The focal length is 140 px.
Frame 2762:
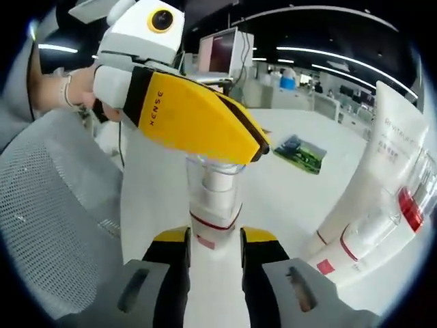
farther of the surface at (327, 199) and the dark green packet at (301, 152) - the dark green packet at (301, 152)
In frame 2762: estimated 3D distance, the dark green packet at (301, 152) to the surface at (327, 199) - 6.0 inches
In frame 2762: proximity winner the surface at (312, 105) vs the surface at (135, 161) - the surface at (135, 161)
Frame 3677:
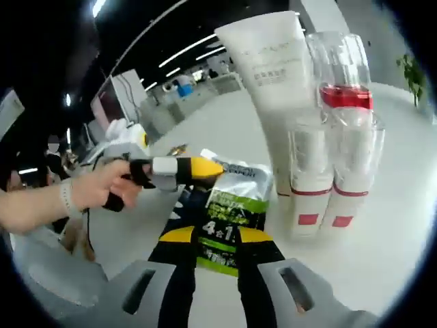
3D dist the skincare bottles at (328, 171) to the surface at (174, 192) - 9.7 inches
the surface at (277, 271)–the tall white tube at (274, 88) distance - 4.2 inches
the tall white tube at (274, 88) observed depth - 3.2 inches
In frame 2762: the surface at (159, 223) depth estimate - 6.4 inches
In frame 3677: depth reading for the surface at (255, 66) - 3.0 inches
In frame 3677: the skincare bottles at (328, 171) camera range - 2.4 inches
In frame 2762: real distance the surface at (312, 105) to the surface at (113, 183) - 89.1 inches
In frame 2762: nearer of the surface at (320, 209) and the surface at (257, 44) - the surface at (320, 209)
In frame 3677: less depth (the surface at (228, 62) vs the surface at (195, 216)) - the surface at (195, 216)
